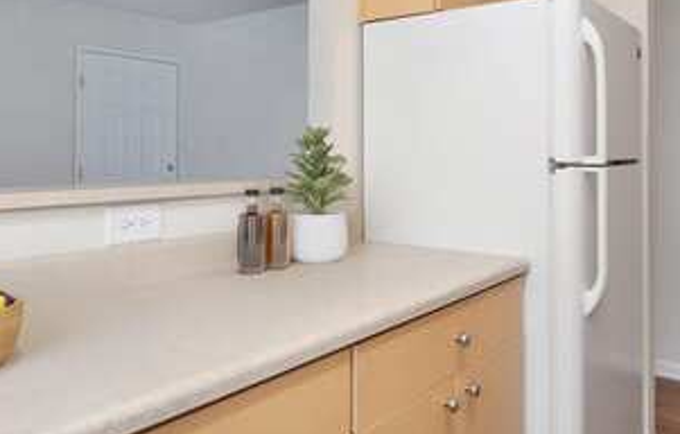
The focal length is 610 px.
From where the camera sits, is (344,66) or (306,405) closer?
(306,405)

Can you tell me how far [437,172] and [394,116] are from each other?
25 cm

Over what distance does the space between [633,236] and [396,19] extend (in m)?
1.12

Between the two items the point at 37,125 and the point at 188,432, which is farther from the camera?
the point at 37,125

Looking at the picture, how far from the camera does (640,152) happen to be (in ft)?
7.00

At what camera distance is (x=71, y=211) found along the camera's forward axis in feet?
4.75

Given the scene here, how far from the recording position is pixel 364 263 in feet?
5.70

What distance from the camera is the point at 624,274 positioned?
198cm

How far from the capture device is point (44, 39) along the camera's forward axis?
4.99m

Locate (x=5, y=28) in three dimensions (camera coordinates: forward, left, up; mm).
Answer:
(4790, 2558, 1480)

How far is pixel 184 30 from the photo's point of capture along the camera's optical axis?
5.85 metres

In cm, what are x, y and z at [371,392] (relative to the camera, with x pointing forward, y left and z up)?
(121, -7, -33)

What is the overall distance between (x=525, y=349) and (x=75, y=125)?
4.59 meters

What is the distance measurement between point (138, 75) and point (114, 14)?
1.85 feet

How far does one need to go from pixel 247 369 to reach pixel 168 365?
0.12m

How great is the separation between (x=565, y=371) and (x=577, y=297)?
0.21 meters

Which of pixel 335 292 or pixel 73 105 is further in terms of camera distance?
pixel 73 105

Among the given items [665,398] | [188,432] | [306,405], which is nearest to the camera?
[188,432]

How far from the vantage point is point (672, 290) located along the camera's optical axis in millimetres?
3263

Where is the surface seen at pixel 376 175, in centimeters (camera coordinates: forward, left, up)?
(204, -13, 15)

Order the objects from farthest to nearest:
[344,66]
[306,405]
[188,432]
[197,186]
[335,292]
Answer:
[344,66] → [197,186] → [335,292] → [306,405] → [188,432]

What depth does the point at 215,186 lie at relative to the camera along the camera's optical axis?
5.75 ft

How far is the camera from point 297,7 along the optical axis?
507 centimetres
